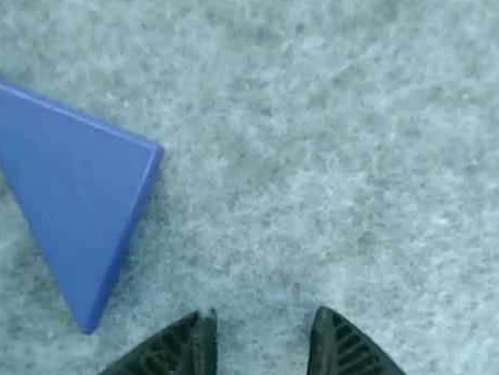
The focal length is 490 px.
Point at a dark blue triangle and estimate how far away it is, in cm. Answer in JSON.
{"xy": [79, 172], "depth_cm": 10.6}
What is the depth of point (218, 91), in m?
0.114
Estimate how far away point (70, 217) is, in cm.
10.7
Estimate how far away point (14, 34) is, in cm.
11.2
